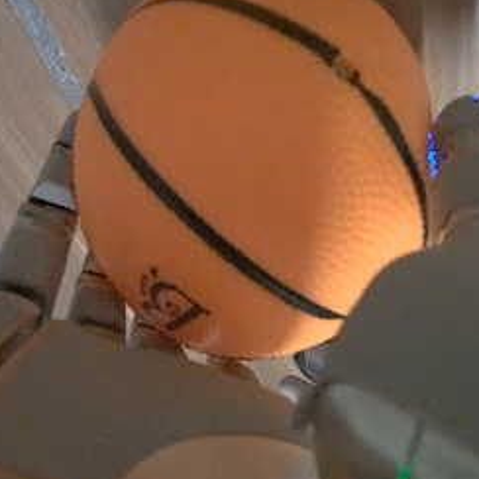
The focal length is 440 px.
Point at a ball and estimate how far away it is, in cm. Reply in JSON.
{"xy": [256, 175], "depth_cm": 9.7}
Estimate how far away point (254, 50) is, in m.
0.10
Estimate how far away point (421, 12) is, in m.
0.14
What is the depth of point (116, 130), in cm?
10.6
